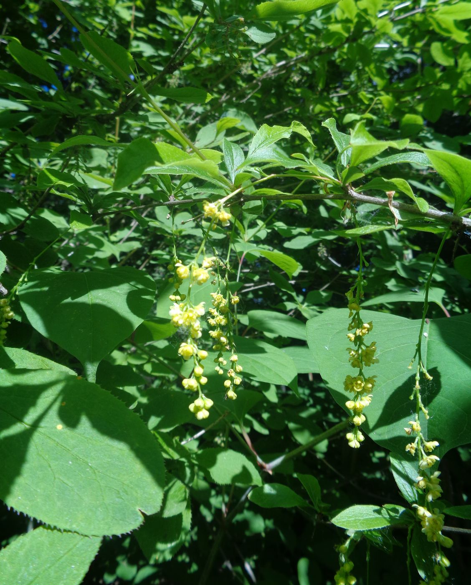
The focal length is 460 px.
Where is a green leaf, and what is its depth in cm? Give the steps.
Position in the image: (87, 309)
Edges: (26, 312), (150, 305)
Size in pixels = sqrt((150 - 26)^2 + (312 - 305)^2) = 124 px
Physical size ≈ 4.6 cm
Depth = focal length * physical size / size in pixels = 460 * 4.6 / 124 = 17.1 cm
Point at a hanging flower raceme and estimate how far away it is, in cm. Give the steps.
Position in the image: (360, 363)
Edges: (354, 287), (358, 447)
Size in pixels = sqrt((358 - 354)^2 + (447 - 287)^2) = 160 px
Physical size ≈ 5.7 cm
Depth = focal length * physical size / size in pixels = 460 * 5.7 / 160 = 16.4 cm
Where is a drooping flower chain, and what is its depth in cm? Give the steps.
Position in the image: (194, 315)
Edges: (204, 203), (206, 417)
Size in pixels = sqrt((206 - 204)^2 + (417 - 203)^2) = 214 px
Physical size ≈ 6.9 cm
Depth = focal length * physical size / size in pixels = 460 * 6.9 / 214 = 14.8 cm
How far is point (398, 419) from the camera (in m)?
0.164
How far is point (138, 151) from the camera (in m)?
0.120
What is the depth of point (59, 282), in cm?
17.8
